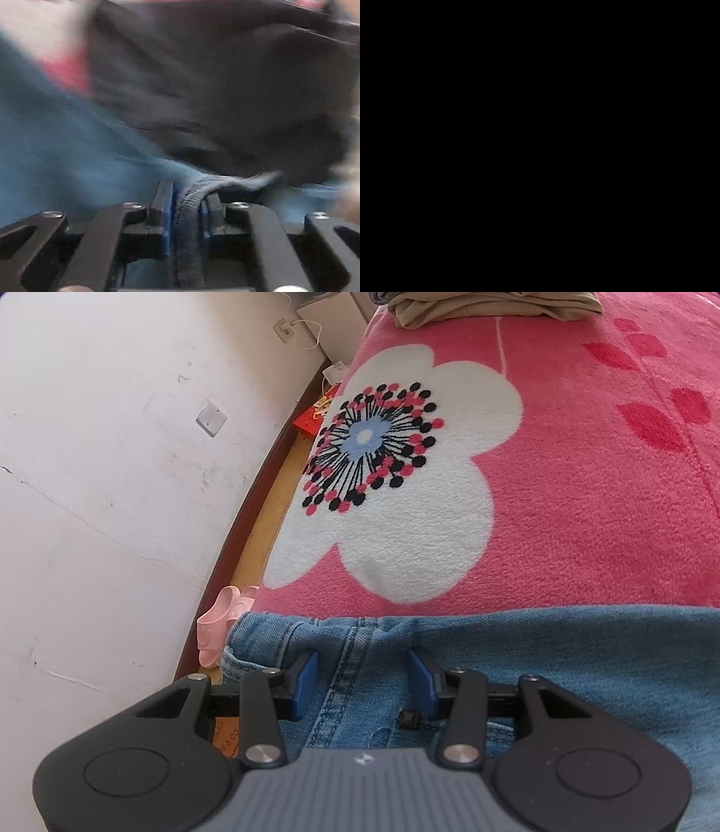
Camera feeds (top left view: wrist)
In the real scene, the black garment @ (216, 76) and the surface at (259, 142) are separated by 0.073 m, point to point.
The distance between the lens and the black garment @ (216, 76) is 0.331 m.
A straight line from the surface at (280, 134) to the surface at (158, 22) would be 0.152 m long.
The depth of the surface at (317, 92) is 0.333 m.
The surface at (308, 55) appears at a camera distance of 0.335 m.
